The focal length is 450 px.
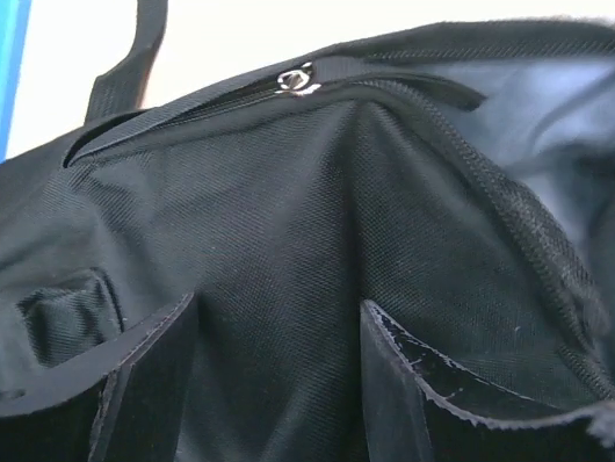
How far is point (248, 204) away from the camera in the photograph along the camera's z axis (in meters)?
0.145

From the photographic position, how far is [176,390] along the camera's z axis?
0.389 ft

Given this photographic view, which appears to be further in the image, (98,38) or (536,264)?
(98,38)

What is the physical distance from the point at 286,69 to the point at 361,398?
0.339 ft

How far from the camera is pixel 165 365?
0.354ft

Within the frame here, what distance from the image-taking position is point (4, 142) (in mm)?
330

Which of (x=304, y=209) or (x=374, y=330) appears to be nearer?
(x=374, y=330)

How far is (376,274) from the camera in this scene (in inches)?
5.48

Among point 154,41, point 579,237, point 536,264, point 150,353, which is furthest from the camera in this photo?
point 154,41

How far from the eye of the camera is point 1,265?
0.192 metres

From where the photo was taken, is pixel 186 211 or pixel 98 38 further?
pixel 98 38

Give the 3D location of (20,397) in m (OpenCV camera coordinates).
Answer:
(-0.044, 0.025, 0.067)

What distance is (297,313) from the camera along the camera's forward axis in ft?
0.448

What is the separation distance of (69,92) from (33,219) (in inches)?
6.58

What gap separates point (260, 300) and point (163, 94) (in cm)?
18.5

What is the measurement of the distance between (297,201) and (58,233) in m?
0.098

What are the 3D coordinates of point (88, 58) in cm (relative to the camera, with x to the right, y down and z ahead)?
(-14.3, -11.2, 29.1)

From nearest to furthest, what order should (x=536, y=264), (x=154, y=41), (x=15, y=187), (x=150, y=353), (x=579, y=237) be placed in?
1. (x=150, y=353)
2. (x=536, y=264)
3. (x=579, y=237)
4. (x=15, y=187)
5. (x=154, y=41)

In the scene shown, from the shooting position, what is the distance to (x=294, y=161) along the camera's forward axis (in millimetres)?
143

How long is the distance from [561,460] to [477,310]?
0.101 m

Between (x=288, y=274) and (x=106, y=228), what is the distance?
70 millimetres

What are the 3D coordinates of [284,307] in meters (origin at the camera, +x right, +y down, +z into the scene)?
(-0.007, 0.023, 0.137)

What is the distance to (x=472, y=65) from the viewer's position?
0.460 ft
